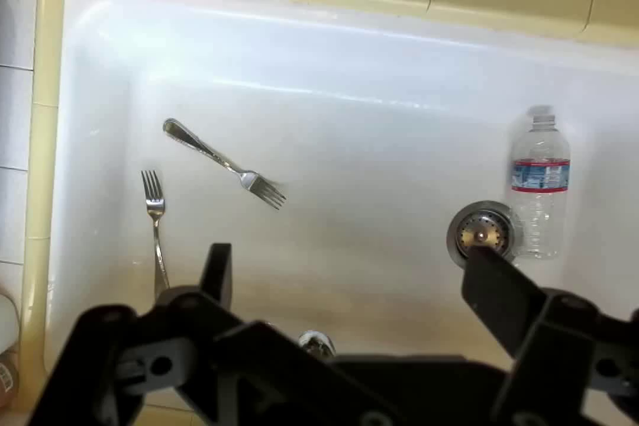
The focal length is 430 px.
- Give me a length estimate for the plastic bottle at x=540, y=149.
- 0.202 metres
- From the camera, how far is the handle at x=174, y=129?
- 0.646 metres
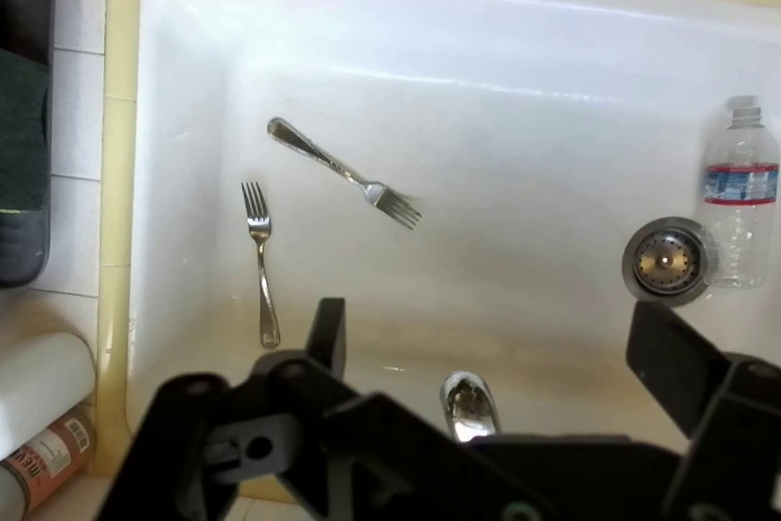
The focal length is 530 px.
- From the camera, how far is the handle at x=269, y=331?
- 0.679 metres
